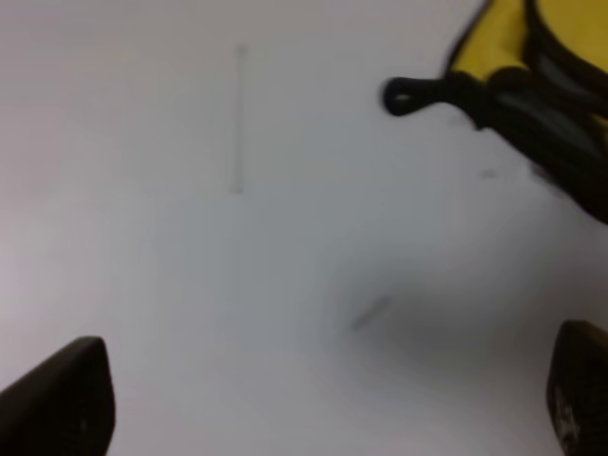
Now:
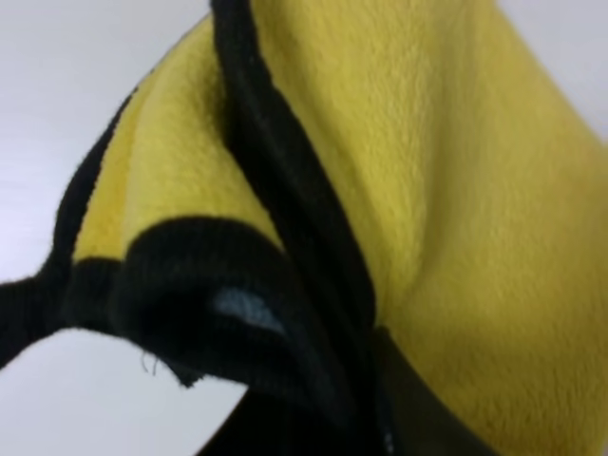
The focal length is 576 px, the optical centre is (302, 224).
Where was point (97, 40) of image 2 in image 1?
out of view
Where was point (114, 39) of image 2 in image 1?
out of view
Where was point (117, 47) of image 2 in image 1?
out of view
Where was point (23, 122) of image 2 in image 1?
[29, 45]
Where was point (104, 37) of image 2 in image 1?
out of view
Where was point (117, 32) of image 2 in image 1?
out of view
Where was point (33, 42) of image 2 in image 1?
out of view
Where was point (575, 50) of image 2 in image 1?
out of view
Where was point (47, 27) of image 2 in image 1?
out of view
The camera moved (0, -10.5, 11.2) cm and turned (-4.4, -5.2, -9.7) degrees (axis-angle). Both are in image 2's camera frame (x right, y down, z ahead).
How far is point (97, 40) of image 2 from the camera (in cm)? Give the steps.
In image 1: out of view, so can't triangulate
Depth by eye: about 20.2 cm
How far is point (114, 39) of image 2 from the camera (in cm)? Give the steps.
In image 1: out of view, so can't triangulate
Depth by eye: about 20.2 cm
